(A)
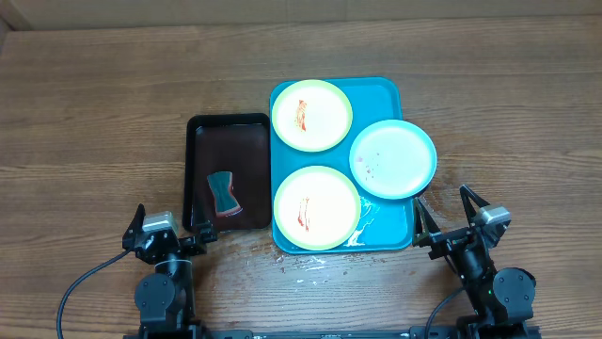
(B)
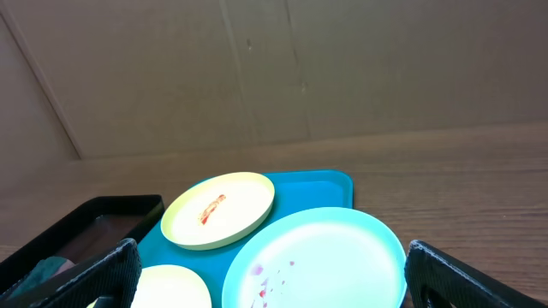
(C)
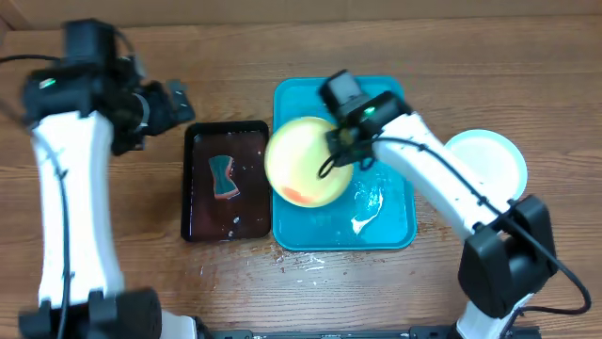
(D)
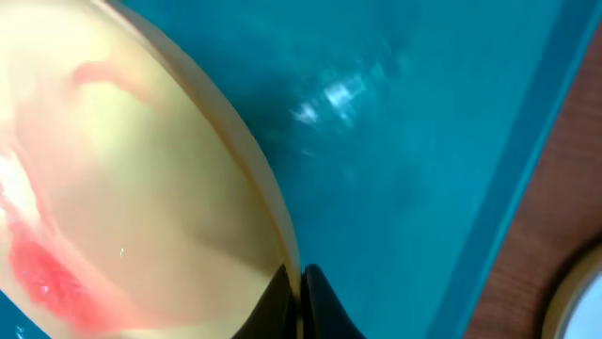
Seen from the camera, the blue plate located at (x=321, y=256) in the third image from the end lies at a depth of 31.4 cm.
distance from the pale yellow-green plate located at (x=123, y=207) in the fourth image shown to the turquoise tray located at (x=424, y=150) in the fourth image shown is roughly 17.9 cm
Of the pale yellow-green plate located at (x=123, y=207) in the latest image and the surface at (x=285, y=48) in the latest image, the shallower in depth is the pale yellow-green plate located at (x=123, y=207) in the latest image.
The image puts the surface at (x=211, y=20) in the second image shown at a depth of 59.7 cm.
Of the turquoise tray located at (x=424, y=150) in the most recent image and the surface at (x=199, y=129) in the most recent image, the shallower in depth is the surface at (x=199, y=129) in the most recent image.
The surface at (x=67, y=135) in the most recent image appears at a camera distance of 9.9 cm.
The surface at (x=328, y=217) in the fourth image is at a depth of 20.7 cm.
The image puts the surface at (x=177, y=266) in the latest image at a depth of 10.3 cm.
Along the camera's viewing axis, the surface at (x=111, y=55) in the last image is 8.7 cm out.
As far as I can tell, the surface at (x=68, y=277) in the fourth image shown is 11.9 cm from the camera.
